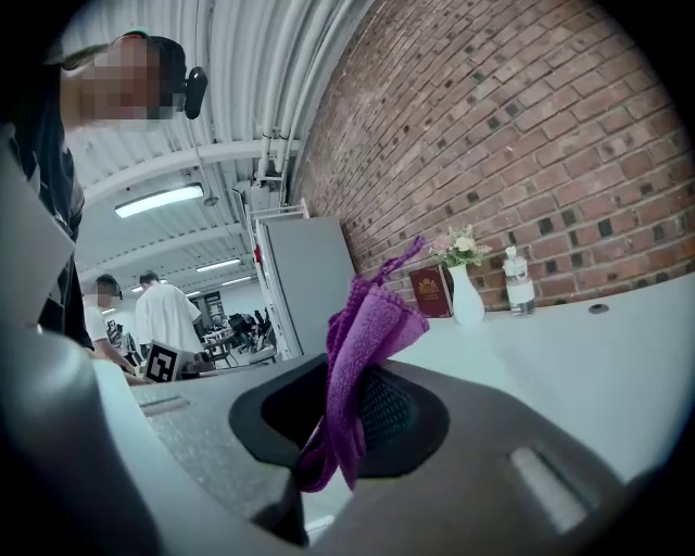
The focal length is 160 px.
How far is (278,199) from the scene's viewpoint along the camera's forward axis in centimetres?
236.6

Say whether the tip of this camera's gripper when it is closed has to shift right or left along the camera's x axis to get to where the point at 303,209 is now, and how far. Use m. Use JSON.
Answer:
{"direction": "left", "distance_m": 0.394}

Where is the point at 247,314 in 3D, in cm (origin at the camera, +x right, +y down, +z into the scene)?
(-238.3, 107.0, 376.9)

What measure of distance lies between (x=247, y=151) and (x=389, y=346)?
227.0cm

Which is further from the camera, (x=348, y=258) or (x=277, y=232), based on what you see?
(x=348, y=258)

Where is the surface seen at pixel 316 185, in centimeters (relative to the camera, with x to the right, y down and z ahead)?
(-24.1, -85.7, 149.6)

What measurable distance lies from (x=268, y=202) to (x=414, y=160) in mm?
2369

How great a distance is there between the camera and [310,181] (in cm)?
162.5

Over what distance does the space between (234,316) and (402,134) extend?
4586 millimetres

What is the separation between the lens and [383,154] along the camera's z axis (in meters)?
0.73

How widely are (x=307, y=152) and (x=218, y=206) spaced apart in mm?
2004

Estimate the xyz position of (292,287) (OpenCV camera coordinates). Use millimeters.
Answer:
(-282, 87, 931)

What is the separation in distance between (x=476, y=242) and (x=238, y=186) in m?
2.68

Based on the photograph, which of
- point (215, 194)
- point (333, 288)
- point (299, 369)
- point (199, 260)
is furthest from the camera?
point (199, 260)

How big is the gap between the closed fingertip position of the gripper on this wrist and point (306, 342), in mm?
886

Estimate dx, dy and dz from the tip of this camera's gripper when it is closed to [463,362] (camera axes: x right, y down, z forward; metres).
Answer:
(0.295, 0.159, 0.200)

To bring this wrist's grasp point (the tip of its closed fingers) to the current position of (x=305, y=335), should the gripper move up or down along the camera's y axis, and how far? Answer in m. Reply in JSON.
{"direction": "down", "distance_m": 0.310}

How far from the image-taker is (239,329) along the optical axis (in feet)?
11.67

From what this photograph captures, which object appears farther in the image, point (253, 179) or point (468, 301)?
point (253, 179)

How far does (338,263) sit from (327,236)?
200 mm

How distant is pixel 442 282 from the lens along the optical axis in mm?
597

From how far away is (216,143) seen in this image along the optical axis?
1319 millimetres

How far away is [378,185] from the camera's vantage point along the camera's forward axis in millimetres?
828

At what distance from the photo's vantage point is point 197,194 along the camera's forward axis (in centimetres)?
148.6

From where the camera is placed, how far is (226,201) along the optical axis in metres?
2.35

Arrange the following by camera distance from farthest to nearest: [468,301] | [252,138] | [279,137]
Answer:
[252,138], [279,137], [468,301]

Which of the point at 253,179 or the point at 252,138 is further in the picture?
the point at 253,179
